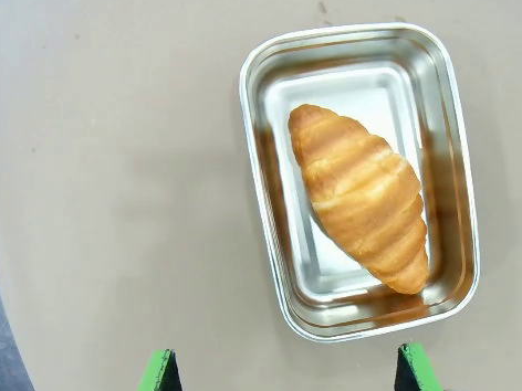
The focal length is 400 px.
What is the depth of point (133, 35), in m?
0.254
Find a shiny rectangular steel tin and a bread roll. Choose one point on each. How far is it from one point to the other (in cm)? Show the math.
Shiny rectangular steel tin: pixel (383, 76), depth ≈ 26.8 cm
Bread roll: pixel (363, 187), depth ≈ 25.0 cm
Gap across the image ≈ 8.7 cm
Depth gap = 26.8 − 25.0 = 1.8 cm
Total distance = √(gap across the image² + depth gap²) = √(8.7² + 1.8²) = 8.9 cm
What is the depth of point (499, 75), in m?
0.272
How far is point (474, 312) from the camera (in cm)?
30.8
